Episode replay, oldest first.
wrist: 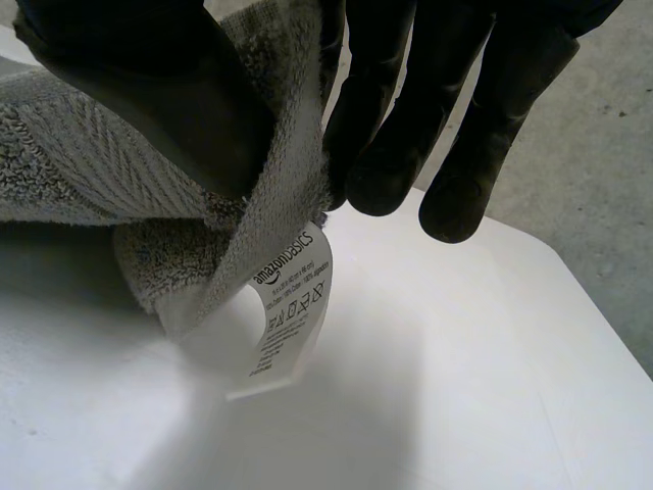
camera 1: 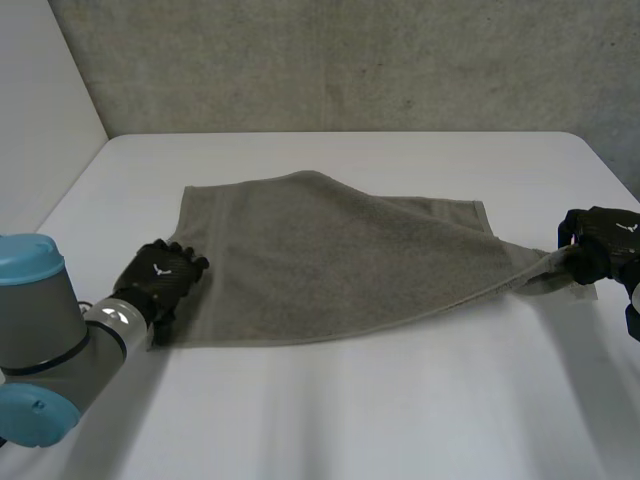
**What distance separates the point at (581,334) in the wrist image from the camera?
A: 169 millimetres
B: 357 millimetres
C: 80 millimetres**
B

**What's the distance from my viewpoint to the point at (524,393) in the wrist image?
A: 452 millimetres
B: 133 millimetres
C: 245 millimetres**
C

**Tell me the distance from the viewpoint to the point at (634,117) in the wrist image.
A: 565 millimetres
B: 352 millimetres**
A

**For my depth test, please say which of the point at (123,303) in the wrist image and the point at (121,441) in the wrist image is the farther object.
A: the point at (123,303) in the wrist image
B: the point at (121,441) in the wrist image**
A

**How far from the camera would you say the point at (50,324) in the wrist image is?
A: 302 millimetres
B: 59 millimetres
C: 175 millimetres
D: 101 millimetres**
C

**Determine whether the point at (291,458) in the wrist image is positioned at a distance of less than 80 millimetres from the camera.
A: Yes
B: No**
B

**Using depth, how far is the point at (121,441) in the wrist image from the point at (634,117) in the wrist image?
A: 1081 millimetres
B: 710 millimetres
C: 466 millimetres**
B

